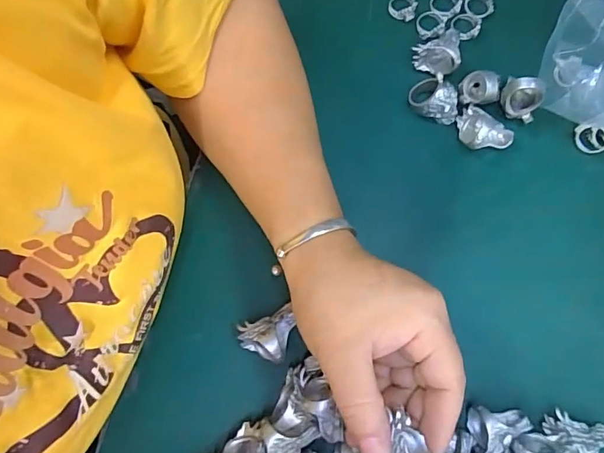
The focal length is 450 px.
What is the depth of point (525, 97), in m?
0.302
